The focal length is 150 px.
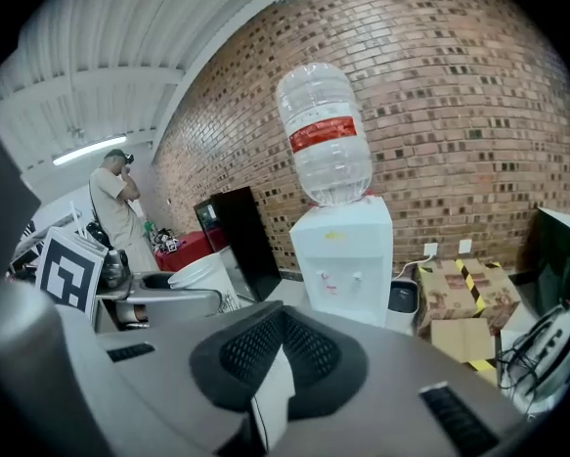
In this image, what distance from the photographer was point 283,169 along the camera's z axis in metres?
1.029

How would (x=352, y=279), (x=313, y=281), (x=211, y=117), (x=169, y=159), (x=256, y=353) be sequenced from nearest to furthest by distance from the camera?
(x=256, y=353)
(x=352, y=279)
(x=313, y=281)
(x=211, y=117)
(x=169, y=159)

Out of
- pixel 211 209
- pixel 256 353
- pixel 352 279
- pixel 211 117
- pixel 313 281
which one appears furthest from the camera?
pixel 211 117

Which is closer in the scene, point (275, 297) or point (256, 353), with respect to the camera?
point (256, 353)

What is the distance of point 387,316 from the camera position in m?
0.652

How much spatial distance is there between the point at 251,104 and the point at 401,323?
173.6 cm

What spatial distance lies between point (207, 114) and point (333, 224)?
1625 millimetres

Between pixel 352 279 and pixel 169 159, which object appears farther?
pixel 169 159

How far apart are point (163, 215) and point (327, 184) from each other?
15.186ft

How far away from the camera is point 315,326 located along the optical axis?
0.242 ft

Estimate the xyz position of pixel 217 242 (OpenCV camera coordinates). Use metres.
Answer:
(-0.565, 0.114, 1.163)

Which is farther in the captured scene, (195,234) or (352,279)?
(195,234)

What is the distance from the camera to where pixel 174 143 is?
5.502 feet

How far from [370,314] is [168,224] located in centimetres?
458.9

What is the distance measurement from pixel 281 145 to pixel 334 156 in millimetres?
733

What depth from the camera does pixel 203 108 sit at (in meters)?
1.139

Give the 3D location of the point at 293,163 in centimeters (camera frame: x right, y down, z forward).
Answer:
(6.1, -44.4, 96.5)

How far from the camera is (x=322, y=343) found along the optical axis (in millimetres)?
65

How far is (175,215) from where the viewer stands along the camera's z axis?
2740 millimetres

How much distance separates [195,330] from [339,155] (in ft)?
1.378

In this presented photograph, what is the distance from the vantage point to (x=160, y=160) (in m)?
2.194

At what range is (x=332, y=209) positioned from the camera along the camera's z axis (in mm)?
448

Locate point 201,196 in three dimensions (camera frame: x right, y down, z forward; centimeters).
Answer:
(-110.6, -43.4, 178.2)
